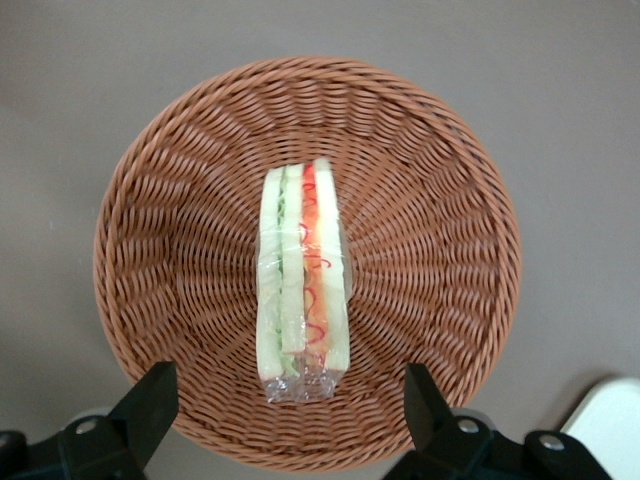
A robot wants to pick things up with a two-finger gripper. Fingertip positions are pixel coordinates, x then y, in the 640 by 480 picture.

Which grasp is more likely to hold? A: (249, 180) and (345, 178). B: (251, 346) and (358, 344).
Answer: B

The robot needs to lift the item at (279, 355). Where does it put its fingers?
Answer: [[243, 309], [361, 300]]

